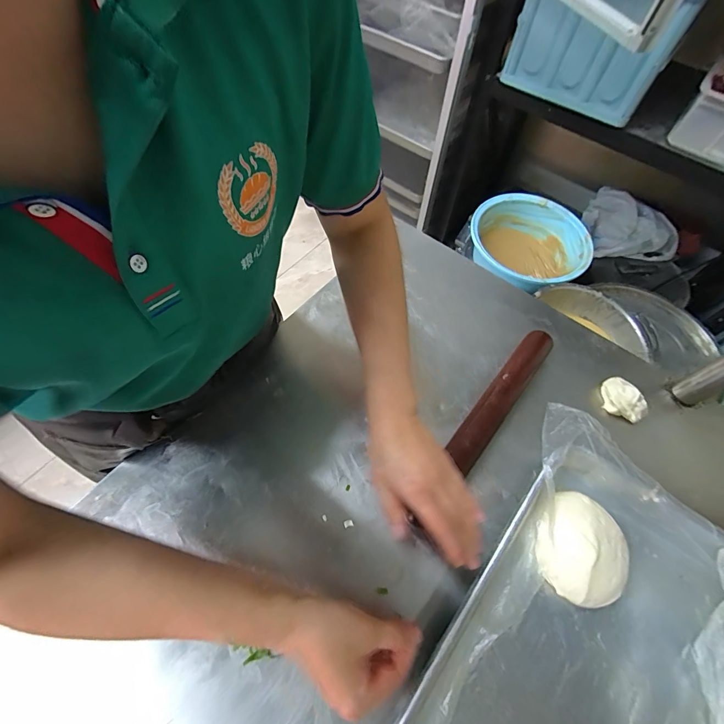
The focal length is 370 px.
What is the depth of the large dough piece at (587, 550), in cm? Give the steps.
Opposite edges: (579, 492), (580, 608)
True size: about 12.7 cm
Size in pixels = sqrt((580 - 579)^2 + (608 - 492)^2) = 116 px
Distance = focal length * true size / size in pixels = 370 * 12.7 / 116 = 40.5 cm
